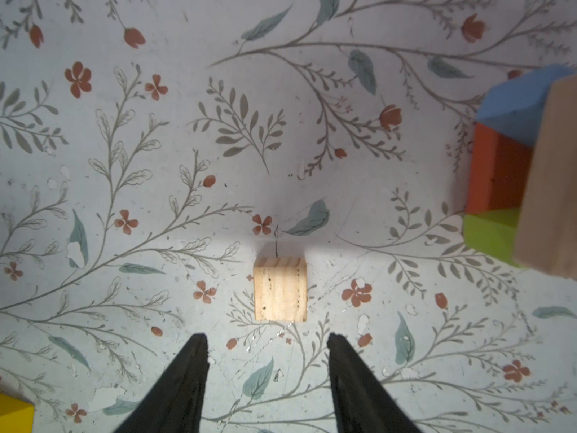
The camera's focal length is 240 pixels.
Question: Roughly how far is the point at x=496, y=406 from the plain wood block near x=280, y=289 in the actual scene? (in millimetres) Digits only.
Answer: 154

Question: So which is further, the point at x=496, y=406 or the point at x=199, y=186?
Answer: point at x=496, y=406

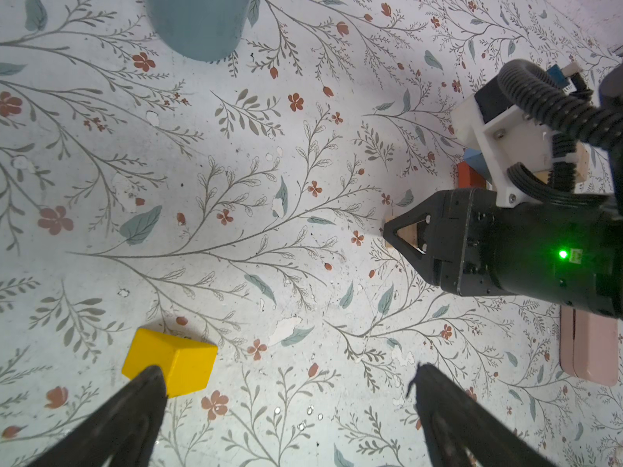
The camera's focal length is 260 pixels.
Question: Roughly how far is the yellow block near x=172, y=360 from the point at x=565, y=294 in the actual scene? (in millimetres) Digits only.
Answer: 226

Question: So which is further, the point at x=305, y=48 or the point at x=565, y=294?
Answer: point at x=305, y=48

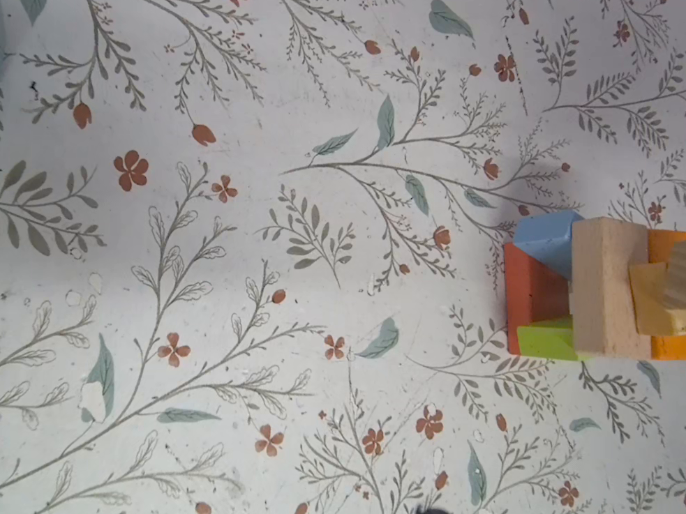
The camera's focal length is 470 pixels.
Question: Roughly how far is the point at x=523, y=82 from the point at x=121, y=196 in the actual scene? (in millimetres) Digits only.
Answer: 256

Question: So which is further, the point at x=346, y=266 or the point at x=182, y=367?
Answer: point at x=346, y=266

